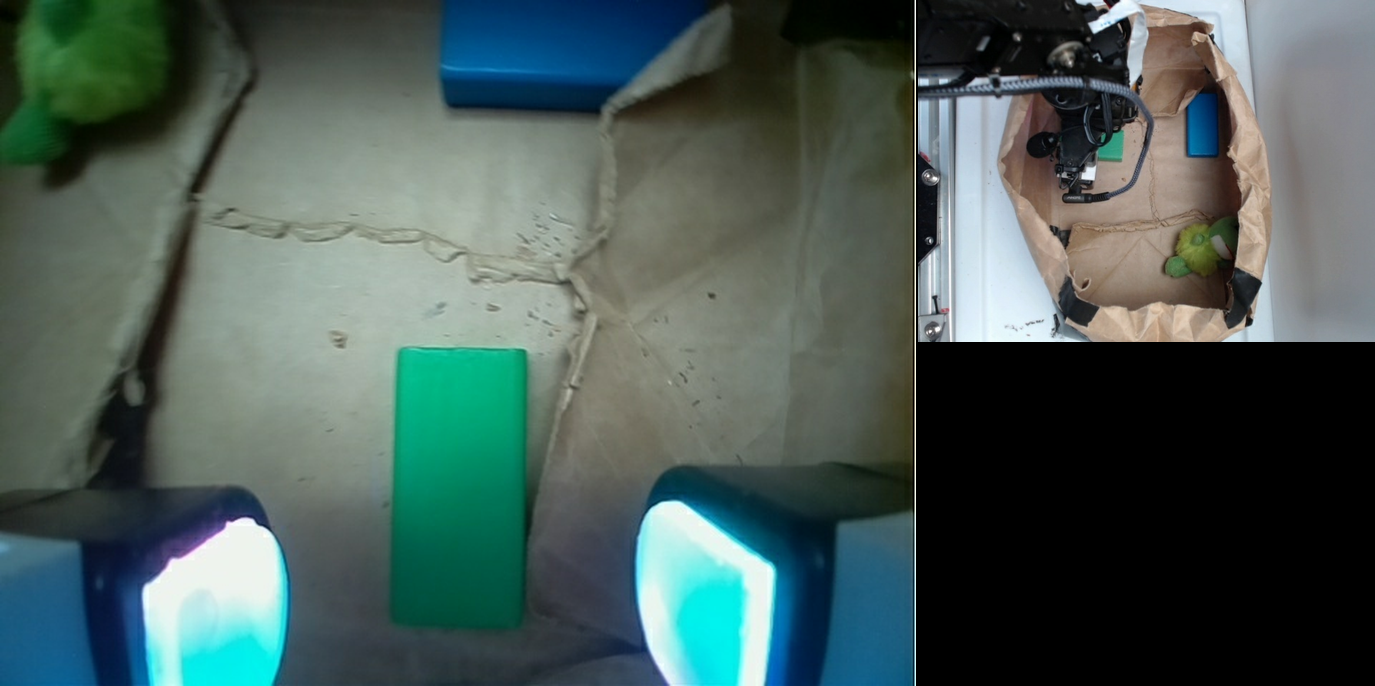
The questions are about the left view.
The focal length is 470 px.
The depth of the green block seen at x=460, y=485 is 10.2 cm.
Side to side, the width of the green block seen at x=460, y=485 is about 2.9 cm.
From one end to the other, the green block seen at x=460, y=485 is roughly 6.0 cm.
